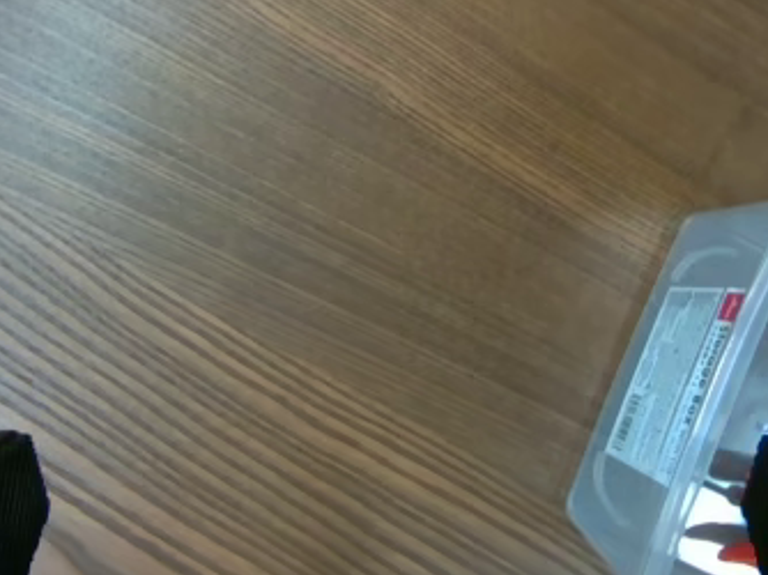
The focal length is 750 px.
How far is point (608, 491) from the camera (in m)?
0.325
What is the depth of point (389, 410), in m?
0.338
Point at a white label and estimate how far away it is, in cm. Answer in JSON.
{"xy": [693, 320], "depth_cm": 30.6}
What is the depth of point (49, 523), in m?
0.310
